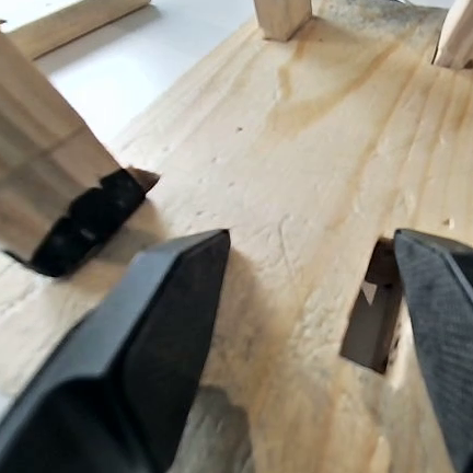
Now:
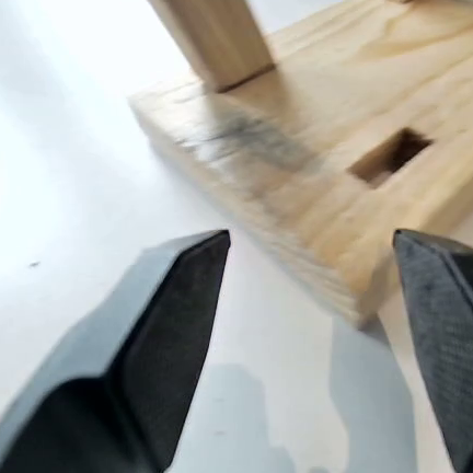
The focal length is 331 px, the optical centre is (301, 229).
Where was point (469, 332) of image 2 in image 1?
on the gripper
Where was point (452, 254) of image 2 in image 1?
on the gripper
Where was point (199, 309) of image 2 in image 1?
on the gripper
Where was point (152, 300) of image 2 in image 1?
on the gripper
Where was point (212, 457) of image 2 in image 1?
out of view
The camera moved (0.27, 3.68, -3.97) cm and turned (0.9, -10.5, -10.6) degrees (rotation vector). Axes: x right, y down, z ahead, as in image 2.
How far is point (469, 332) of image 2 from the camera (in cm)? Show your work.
In image 1: it moves with the camera, so can't triangulate
Estimated depth ≈ 6.0 cm
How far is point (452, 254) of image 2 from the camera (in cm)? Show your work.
In image 1: it moves with the camera, so can't triangulate
Estimated depth ≈ 7.1 cm
